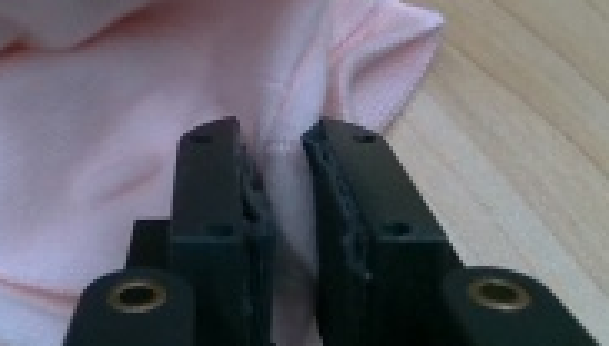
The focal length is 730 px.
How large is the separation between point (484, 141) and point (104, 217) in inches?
2.85

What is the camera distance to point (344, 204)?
0.07 m

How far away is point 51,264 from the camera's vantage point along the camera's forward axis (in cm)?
9.4

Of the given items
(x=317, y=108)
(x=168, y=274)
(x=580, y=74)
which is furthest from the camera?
(x=580, y=74)

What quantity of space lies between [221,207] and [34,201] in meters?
0.04

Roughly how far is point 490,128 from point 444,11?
2.7 cm

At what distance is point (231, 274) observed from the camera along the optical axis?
0.07m

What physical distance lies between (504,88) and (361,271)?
3.38 inches

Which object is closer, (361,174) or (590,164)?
(361,174)

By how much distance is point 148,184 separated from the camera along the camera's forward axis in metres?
0.10

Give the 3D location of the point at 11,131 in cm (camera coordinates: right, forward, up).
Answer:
(-4.0, 9.5, 0.6)

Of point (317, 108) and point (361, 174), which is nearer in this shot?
point (361, 174)

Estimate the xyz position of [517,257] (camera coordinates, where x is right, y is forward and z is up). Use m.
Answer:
(0.035, 0.128, -0.014)

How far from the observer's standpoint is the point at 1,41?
9.4 centimetres

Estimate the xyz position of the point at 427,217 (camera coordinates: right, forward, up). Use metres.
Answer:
(0.011, 0.070, -0.004)

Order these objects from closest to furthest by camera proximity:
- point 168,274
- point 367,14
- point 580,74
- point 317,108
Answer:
point 168,274 < point 317,108 < point 367,14 < point 580,74

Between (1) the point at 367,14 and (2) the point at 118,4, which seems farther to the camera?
(1) the point at 367,14

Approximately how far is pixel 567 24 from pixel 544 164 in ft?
0.11

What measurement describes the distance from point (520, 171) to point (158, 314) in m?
0.09

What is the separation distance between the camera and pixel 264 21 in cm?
9.9

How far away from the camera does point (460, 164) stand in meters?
0.13

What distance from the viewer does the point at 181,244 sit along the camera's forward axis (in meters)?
0.07

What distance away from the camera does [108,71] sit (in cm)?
9.8
